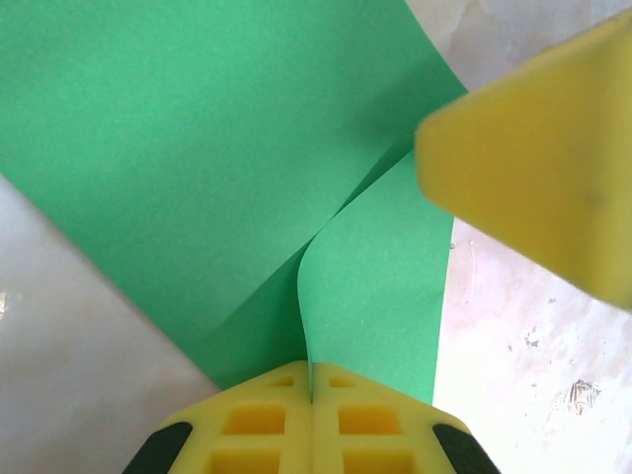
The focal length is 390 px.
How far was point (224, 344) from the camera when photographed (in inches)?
3.33

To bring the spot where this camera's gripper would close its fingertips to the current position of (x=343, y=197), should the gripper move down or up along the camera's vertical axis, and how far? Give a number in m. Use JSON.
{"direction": "up", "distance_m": 0.045}

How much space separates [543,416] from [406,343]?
0.08 m

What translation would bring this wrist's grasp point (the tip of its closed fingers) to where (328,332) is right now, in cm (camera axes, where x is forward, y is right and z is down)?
(0.1, 0.4, -1.2)

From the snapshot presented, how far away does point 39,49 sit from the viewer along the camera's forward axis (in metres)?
0.07

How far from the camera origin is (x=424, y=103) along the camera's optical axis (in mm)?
104

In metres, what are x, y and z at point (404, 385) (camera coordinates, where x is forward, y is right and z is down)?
(0.107, 0.026, 0.040)

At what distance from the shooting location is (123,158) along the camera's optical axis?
7.4 centimetres

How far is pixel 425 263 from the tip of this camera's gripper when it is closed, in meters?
0.04

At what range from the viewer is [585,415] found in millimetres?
150

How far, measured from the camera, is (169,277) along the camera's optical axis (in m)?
0.08

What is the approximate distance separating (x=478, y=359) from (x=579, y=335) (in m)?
0.05

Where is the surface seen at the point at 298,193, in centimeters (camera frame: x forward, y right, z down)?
(8.9, -0.3, -1.1)

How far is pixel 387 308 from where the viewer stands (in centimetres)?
10.2

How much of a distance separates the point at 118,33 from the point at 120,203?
0.03 meters

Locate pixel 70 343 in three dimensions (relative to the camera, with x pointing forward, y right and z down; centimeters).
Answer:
(7.2, -4.5, 1.9)

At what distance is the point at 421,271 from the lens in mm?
107

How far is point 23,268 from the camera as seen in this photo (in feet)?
0.22

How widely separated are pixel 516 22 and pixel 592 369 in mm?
131

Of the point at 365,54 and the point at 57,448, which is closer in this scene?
the point at 57,448

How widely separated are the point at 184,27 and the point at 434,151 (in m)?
0.05

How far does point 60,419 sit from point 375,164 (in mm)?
87

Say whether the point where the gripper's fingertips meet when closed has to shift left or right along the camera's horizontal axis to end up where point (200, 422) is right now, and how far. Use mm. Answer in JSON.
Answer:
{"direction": "left", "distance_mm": 19}
